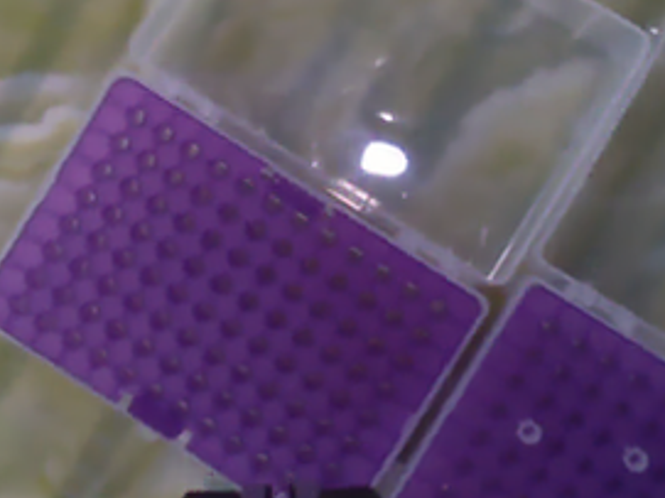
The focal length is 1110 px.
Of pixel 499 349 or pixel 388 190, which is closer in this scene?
pixel 499 349

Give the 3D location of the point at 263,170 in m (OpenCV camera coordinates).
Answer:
(-0.019, -0.021, 0.301)

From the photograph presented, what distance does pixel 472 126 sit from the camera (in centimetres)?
33.9

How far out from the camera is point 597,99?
337 millimetres

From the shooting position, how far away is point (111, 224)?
30.3 centimetres

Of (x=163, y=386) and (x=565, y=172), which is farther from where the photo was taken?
(x=565, y=172)

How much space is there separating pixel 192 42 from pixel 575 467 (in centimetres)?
16.8

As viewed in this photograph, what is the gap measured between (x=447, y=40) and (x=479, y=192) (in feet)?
0.156

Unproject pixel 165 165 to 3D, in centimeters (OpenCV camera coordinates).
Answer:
(-4.6, -2.3, 30.0)

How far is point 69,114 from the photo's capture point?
0.345 metres

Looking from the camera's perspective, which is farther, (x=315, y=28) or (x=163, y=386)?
(x=315, y=28)

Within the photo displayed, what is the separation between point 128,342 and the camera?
0.995 feet

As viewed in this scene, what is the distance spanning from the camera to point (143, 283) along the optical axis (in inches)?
11.92

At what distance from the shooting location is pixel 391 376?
0.301 m

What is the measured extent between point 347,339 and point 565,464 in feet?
0.217

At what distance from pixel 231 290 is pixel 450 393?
0.215 feet

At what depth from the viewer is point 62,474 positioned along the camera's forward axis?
13.88 inches

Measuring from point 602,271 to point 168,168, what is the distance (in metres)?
0.136

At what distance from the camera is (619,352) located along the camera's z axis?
0.297 metres

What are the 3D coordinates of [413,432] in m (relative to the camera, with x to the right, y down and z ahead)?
(0.022, 0.050, 0.304)
